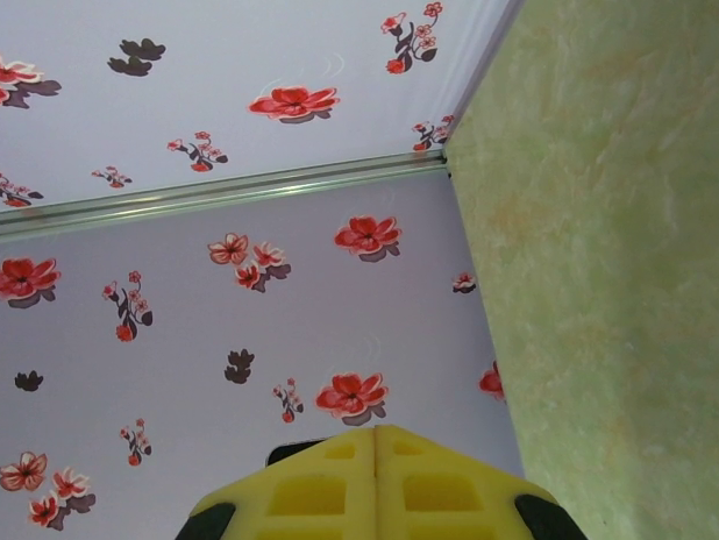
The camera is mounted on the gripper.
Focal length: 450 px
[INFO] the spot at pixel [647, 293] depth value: 35.0 cm
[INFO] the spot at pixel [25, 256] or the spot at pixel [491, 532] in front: the spot at pixel [491, 532]
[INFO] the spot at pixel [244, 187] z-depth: 78.9 cm
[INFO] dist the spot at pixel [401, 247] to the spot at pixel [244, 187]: 29.4 cm
